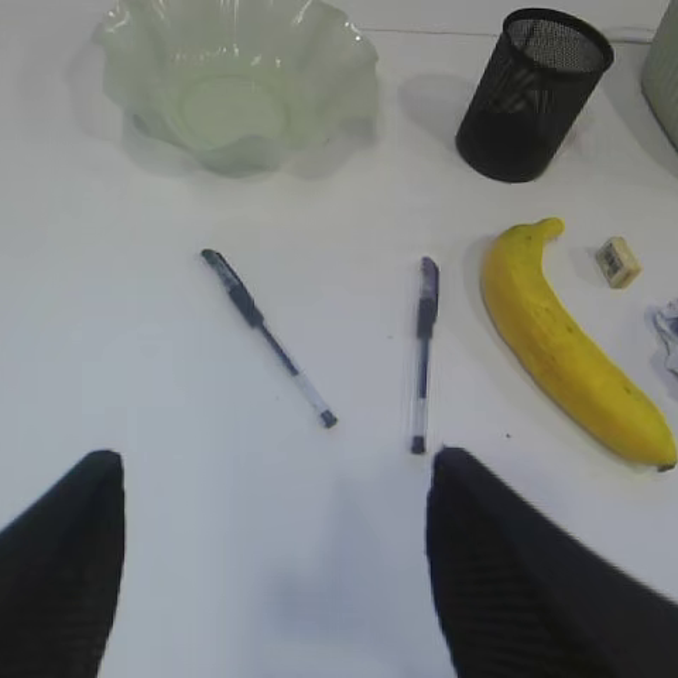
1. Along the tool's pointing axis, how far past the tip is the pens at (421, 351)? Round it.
It's 0.32 m.
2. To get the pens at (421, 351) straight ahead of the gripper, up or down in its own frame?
You'd move down.
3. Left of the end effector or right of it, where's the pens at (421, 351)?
Pretty sure it's right.
